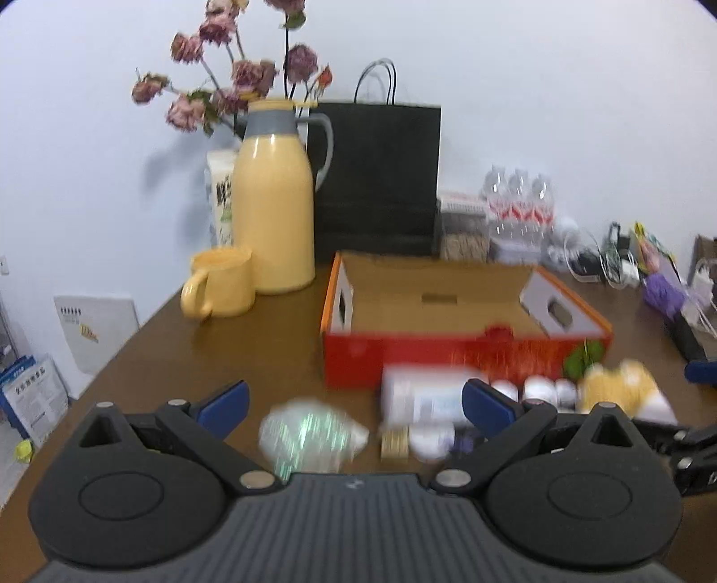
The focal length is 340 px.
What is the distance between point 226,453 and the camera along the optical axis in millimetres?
67

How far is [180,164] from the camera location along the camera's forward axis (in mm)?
691

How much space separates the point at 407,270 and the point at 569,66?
0.70m

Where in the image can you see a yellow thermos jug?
(274,202)

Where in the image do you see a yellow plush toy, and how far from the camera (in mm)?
[623,388], 241 mm

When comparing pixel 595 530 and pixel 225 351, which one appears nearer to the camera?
pixel 595 530

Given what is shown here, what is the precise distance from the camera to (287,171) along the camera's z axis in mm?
475

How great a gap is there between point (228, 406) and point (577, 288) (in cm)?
73.3

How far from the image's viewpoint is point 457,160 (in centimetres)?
68.5

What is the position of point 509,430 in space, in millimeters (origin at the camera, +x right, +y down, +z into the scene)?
(40, 35, 77)

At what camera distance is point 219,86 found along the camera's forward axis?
24.05 inches

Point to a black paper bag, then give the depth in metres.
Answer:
(377,180), 0.609 metres

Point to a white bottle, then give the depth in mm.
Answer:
[426, 395], 247 mm

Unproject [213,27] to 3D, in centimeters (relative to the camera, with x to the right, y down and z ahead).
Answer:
(-22.1, -42.0, 35.3)

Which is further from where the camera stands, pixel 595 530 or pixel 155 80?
pixel 155 80

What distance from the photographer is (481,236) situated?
63.3 cm

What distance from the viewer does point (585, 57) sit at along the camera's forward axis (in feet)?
1.74

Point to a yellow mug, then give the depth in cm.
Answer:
(222,283), 44.0 cm

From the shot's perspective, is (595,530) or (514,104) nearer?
(595,530)

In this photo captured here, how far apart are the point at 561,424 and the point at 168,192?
2.915ft

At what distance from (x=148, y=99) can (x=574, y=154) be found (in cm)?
97.4

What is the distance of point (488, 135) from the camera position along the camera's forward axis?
0.65 m
